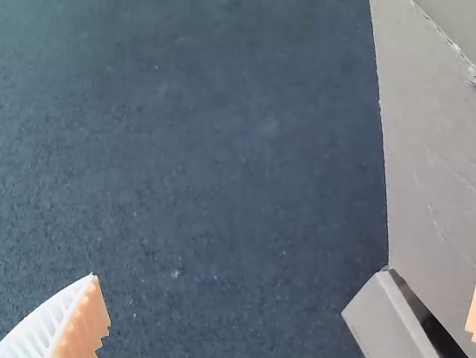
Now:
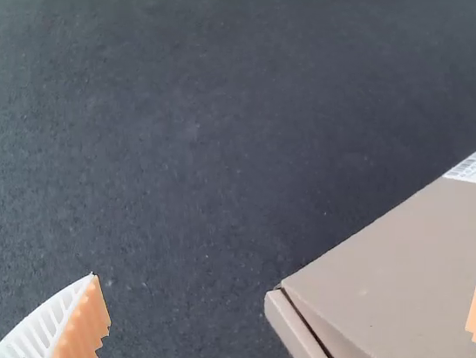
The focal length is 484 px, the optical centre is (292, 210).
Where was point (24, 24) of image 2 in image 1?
[86, 4]
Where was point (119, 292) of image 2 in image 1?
[186, 283]
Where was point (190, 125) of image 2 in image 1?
[269, 121]
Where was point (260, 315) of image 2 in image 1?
[336, 316]
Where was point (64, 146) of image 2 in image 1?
[130, 129]
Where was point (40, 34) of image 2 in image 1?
[104, 16]
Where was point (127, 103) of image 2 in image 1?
[202, 93]
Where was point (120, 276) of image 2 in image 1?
[189, 267]
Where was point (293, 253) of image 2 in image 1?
[371, 256]
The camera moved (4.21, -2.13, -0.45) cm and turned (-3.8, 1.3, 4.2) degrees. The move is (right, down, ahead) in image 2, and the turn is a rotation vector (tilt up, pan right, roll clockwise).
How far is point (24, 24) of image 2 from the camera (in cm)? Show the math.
In image 1: (86, 4)
Lens distortion: too large to triangulate
Depth by eye ≈ 35.4 cm
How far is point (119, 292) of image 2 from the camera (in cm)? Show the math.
In image 1: (186, 283)
Lens distortion: too large to triangulate
Depth by eye ≈ 27.9 cm
